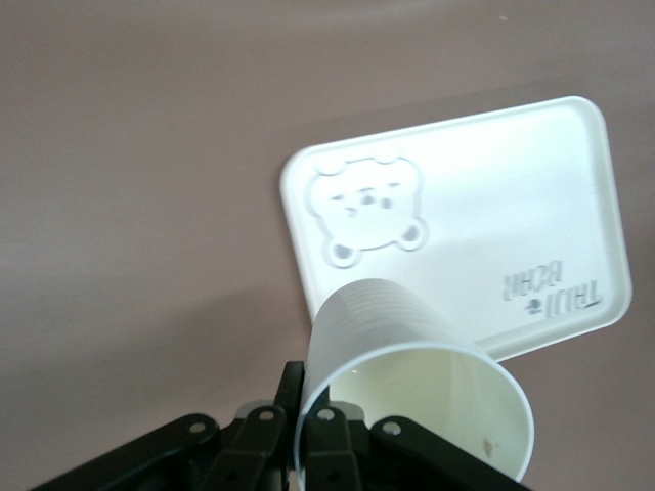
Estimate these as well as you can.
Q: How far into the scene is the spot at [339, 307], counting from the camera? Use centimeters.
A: 17.0 cm
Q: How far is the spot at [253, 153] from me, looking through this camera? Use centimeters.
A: 32.0 cm
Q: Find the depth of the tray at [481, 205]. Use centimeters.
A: 35.8 cm
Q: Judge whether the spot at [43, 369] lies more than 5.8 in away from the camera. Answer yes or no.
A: Yes
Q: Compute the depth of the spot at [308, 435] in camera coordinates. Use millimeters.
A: 110 mm
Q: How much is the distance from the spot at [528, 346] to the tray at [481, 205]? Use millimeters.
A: 139 mm
